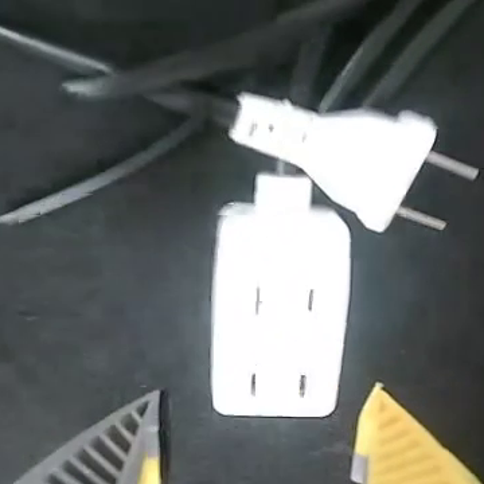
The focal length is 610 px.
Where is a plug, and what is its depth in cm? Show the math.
Position in the image: (283, 248)
Edges: (275, 415), (285, 176)
Size in the image = √((285 − 275)² + (415 − 176)²) = 239 px
True size ≈ 5.7 cm
Distance from the camera = focal length × true size ÷ size in the image = 610 × 5.7 ÷ 239 = 14.5 cm
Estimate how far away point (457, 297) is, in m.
0.157
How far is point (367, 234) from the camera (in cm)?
14.9
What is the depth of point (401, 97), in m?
0.135
